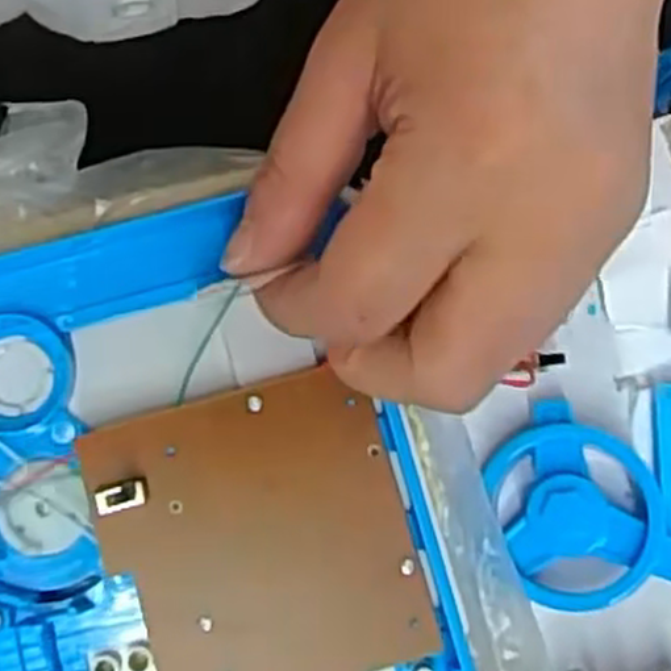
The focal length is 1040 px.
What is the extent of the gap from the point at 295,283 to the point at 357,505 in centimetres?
6.4

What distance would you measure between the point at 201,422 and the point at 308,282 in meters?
0.058

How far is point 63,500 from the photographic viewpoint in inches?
10.37

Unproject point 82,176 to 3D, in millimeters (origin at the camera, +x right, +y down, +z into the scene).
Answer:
(-67, -42, 271)

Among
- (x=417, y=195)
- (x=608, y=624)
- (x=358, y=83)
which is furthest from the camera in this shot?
(x=608, y=624)

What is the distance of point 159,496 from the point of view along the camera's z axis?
0.258 m

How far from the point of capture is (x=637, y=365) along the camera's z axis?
30.8cm

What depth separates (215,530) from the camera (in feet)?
0.853

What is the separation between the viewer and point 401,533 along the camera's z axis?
0.262 metres

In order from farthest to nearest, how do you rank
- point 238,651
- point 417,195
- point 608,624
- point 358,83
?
point 608,624, point 238,651, point 358,83, point 417,195

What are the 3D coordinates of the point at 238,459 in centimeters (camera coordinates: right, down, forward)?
(-2.4, 3.1, 26.2)

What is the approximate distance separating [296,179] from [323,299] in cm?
3.3

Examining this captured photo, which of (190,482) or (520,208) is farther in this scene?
(190,482)

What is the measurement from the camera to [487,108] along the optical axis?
204mm

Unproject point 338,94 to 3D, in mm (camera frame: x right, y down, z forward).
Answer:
(1, -54, 232)

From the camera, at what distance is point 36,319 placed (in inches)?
10.54

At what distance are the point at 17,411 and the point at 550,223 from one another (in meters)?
0.145

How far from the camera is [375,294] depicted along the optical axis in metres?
0.215

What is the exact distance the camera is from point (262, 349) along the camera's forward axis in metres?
0.272

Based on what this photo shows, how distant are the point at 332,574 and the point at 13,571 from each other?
0.262ft

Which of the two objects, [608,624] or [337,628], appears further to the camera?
[608,624]
